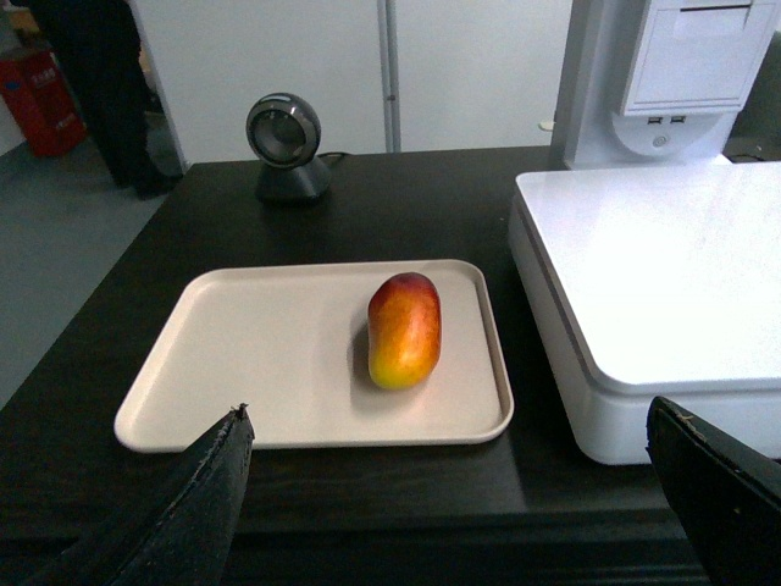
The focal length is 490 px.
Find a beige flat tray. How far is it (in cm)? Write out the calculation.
Location: (270, 354)
Edges: (146, 360), (501, 350)
Size in pixels = √((501 - 146)² + (360 - 350)²) = 355 px
True size ≈ 30.4 cm
Distance from the camera = focal length × true size / size in pixels = 490 × 30.4 / 355 = 42.0 cm
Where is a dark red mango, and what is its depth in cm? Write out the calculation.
Location: (403, 331)
Edges: (367, 331), (442, 331)
Size in pixels = 442 - 367 = 75 px
True size ≈ 5.9 cm
Distance from the camera = focal length × true size / size in pixels = 490 × 5.9 / 75 = 38.5 cm
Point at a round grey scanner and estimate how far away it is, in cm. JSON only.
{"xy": [289, 147], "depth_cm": 63.2}
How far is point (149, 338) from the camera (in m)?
0.464
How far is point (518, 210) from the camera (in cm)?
48.0
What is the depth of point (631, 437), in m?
0.302
